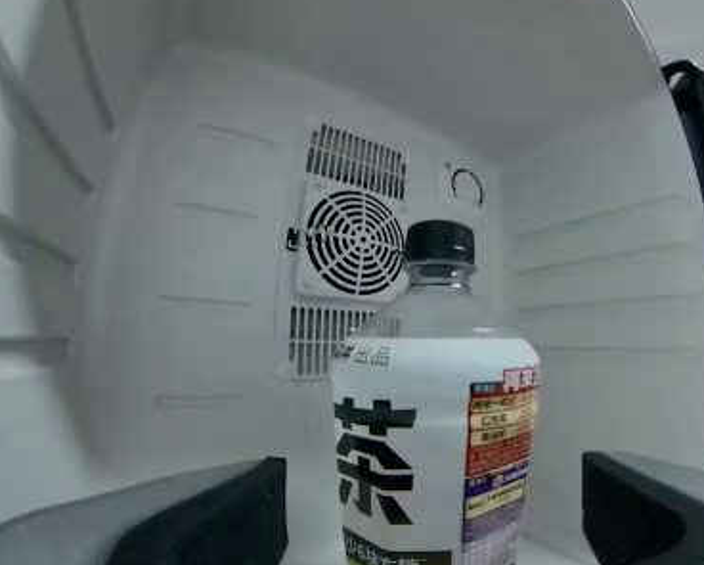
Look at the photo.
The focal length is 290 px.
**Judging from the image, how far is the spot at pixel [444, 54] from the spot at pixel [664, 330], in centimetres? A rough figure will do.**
The distance is about 27 centimetres.

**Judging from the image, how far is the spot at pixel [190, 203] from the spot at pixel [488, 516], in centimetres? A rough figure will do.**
The distance is about 23 centimetres.

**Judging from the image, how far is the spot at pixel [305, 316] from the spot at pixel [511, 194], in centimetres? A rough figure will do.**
The distance is about 25 centimetres.

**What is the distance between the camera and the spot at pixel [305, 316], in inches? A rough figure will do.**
It's 8 inches away.

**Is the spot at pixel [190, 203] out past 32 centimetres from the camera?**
No

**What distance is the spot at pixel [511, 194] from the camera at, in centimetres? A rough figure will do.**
It's 29 centimetres away.

